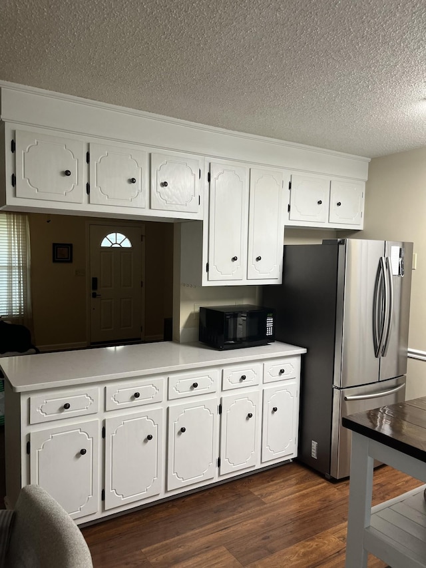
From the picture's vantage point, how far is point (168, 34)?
5.76ft

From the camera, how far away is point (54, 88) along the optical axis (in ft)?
7.74

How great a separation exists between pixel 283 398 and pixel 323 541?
3.22ft

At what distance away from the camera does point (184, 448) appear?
9.10 ft

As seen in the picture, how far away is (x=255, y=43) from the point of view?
5.95ft

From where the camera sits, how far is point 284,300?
349cm

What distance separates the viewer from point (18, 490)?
234 cm

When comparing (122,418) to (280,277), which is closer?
(122,418)

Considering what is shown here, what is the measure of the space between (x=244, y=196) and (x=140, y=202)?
834 mm

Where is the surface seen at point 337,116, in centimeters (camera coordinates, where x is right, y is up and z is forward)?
(79, 106, 277)

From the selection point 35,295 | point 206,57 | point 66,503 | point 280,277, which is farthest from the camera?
point 35,295

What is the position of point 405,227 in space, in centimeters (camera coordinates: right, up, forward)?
(160, 47, 362)

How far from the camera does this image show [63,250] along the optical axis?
6.45m

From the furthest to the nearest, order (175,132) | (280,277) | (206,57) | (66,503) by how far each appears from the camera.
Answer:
(280,277), (175,132), (66,503), (206,57)

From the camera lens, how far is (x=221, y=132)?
3.07m

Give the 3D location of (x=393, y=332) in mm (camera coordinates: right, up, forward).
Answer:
(1361, -366, 3291)

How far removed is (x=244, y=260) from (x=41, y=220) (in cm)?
415

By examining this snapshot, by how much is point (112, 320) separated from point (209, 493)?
14.2ft

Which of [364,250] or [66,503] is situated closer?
[66,503]

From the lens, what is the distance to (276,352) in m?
3.16

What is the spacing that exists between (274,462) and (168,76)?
105 inches

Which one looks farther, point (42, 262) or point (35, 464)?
point (42, 262)

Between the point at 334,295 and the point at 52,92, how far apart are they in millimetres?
2177
